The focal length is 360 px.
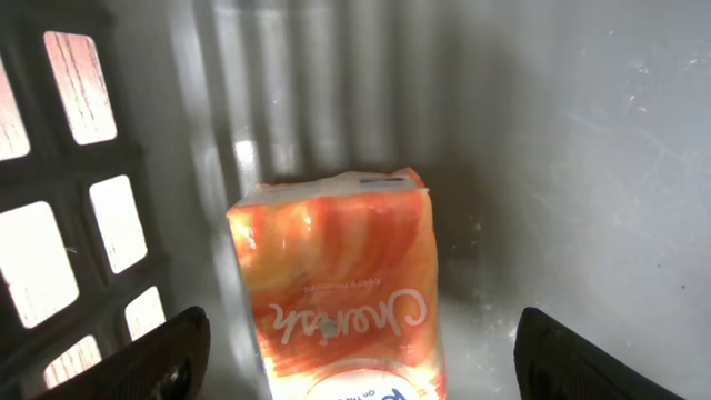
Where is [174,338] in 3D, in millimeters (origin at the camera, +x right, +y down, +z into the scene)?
(-40, 30, 79)

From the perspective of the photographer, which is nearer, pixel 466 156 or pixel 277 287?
pixel 277 287

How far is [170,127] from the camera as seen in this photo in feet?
0.36

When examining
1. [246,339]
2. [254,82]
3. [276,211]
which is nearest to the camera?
[276,211]

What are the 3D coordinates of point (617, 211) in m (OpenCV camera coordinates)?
(0.080, 0.003, 0.111)

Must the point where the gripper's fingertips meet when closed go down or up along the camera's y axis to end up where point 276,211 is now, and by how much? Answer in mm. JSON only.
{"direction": "up", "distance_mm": 31}

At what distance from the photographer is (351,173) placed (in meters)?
0.11

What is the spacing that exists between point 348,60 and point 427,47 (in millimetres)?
23

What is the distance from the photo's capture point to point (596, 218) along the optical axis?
0.11 m

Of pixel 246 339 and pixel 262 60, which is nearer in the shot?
pixel 262 60

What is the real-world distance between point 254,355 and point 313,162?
78 millimetres

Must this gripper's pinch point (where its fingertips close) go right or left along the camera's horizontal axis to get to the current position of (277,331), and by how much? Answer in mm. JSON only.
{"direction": "left", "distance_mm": 20}

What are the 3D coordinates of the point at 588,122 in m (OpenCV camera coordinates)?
(0.067, -0.023, 0.104)

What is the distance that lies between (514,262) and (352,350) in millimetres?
62

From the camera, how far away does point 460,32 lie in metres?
0.10

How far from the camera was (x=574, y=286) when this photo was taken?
0.390 feet

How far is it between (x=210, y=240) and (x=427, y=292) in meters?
0.07

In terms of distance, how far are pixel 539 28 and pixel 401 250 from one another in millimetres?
72

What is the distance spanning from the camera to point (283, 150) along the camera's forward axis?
114 mm

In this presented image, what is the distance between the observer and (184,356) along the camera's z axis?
84 millimetres

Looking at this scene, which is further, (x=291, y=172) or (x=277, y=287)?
(x=291, y=172)

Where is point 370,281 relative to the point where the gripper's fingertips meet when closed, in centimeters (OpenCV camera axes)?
(0.4, -1.4, -0.7)

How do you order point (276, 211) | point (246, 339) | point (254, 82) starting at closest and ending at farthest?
point (276, 211)
point (254, 82)
point (246, 339)

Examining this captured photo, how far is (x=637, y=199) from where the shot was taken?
0.11 metres

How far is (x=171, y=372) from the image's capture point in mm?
78

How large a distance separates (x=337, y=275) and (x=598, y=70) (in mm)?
91

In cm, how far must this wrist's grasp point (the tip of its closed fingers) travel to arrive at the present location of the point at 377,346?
0.8
